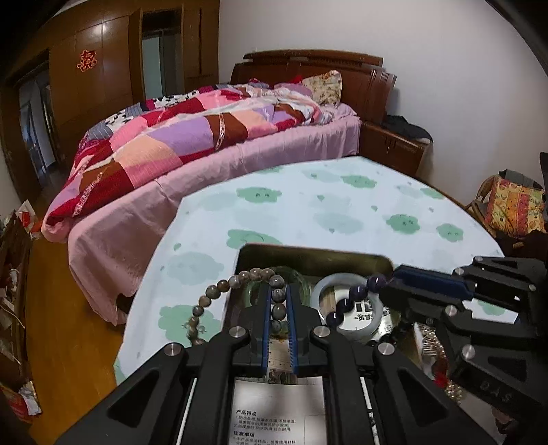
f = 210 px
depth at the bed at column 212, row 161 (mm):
770
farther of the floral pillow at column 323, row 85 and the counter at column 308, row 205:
floral pillow
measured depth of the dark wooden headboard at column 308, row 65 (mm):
1543
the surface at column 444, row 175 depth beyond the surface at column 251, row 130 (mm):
466
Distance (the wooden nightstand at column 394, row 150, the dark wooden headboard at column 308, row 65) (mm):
1201
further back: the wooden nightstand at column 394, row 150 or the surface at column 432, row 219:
wooden nightstand at column 394, row 150
